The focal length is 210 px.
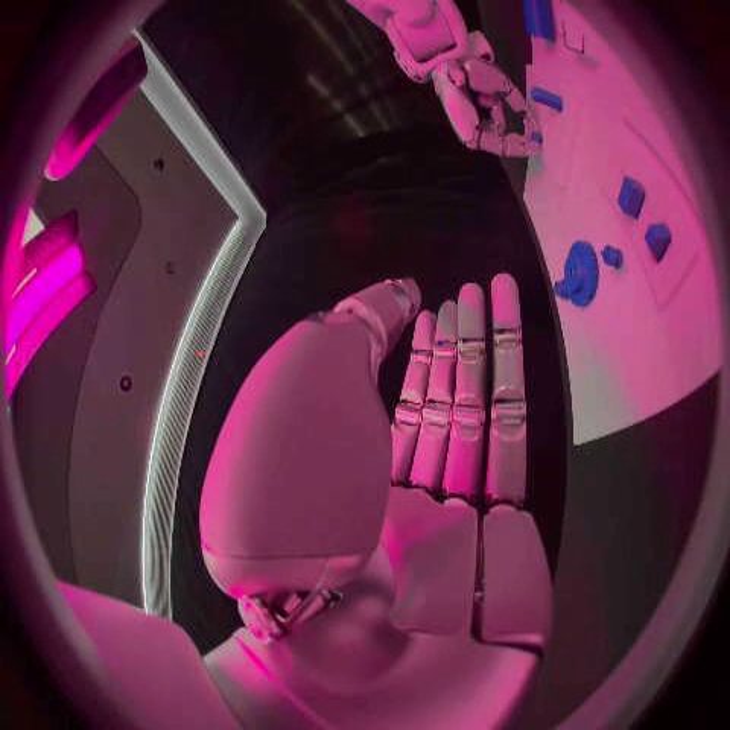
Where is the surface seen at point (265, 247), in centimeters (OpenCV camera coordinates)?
(-76.3, -71.1, 133.9)

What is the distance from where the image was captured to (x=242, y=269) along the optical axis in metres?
1.38

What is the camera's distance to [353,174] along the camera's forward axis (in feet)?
3.79

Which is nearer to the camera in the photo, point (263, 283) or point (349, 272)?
point (349, 272)

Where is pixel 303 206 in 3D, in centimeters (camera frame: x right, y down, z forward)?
(-46.8, -94.2, 130.3)

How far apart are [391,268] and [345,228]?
394 millimetres

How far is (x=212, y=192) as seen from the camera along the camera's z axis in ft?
3.56

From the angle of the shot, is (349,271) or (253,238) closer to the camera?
(349,271)

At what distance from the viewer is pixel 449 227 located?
76.4 cm

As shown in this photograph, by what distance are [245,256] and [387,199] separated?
1.16m

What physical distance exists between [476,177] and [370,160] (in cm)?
69.2

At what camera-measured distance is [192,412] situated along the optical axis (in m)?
1.10

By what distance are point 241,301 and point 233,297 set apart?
0.515ft

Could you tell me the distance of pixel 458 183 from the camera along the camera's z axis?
0.81 m

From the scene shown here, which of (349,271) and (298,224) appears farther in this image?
(298,224)

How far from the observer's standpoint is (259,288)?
1.19 m

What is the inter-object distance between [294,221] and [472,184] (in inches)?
45.62

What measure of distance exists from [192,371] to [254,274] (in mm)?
705

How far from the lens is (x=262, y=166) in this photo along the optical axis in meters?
1.21

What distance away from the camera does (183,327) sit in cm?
106.1

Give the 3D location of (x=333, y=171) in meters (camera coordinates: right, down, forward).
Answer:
(-0.231, -1.097, 1.191)
